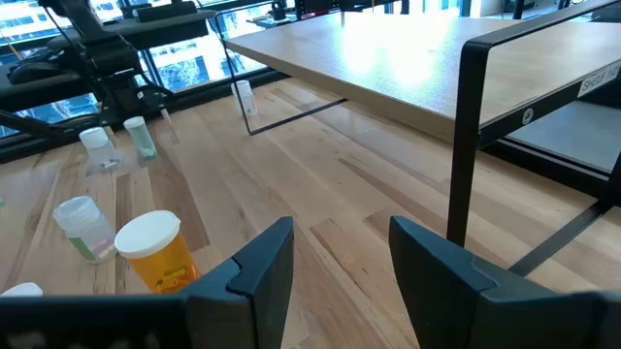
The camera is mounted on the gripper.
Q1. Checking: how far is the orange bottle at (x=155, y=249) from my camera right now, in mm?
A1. 222 millimetres

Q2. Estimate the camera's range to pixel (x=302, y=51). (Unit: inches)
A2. 11.5 inches

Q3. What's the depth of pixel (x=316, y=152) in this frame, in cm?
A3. 43.4 centimetres

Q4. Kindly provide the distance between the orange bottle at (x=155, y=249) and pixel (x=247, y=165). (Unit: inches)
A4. 8.6 inches

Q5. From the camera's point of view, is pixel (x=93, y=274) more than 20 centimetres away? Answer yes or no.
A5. Yes

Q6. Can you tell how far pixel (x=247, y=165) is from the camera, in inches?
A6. 16.9 inches

